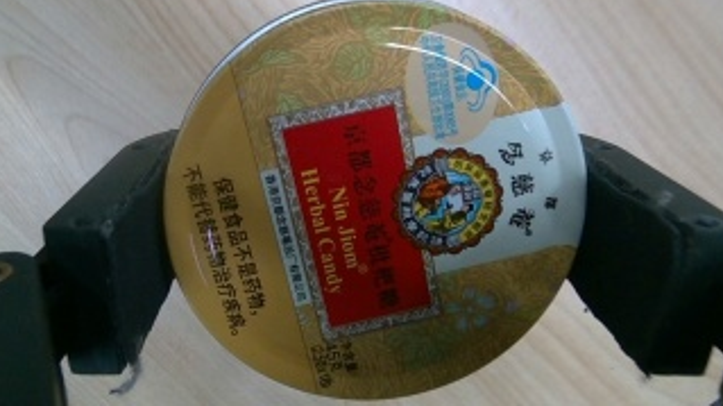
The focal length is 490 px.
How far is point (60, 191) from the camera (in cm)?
18.8
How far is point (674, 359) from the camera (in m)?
0.066
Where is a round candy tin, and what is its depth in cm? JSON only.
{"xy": [377, 173], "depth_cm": 6.7}
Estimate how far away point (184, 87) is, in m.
0.184
